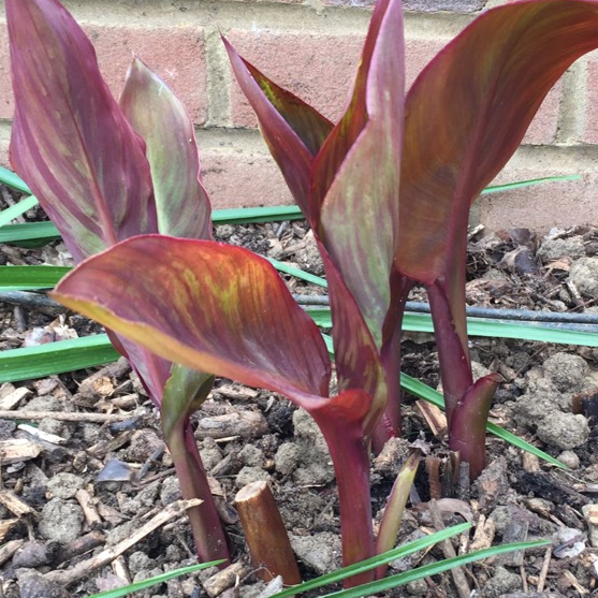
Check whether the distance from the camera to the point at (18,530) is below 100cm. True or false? true
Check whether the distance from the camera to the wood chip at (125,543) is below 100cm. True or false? true
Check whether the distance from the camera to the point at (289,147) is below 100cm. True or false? true
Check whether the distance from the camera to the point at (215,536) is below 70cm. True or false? true
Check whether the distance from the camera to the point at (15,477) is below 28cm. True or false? false
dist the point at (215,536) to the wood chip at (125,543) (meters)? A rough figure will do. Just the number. 0.05
